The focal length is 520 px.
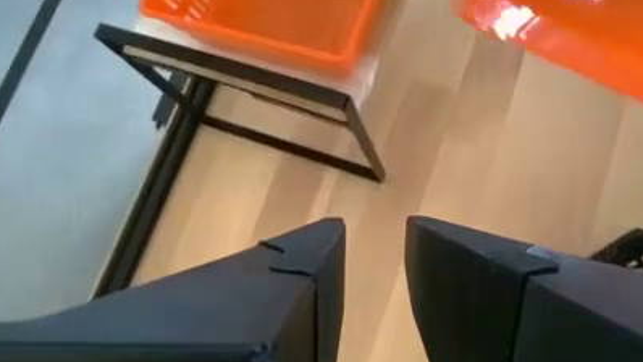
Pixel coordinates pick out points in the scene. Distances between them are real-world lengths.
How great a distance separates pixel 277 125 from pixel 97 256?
95.4 cm

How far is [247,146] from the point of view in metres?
0.525

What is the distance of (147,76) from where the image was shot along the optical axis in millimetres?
433

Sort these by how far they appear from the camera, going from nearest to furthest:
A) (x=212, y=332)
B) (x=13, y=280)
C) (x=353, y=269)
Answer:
(x=212, y=332) < (x=353, y=269) < (x=13, y=280)

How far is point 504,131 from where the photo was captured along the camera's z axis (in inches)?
18.58

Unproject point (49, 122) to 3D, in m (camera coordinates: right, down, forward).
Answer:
(-0.752, -0.163, 1.436)

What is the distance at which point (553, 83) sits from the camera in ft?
1.554

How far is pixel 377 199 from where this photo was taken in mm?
481

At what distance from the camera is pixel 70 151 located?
54.92 inches

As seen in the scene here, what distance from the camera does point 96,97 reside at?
4.666 ft

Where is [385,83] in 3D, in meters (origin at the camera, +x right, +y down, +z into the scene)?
(0.063, -0.096, 0.511)

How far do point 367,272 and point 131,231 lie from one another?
0.760ft

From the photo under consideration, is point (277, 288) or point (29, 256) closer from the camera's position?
point (277, 288)

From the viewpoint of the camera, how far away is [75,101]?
4.712 ft

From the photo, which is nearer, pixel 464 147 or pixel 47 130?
pixel 464 147

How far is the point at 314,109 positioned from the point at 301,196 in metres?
0.171

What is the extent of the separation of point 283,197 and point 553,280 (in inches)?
17.44

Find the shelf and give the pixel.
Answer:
[361, 75]
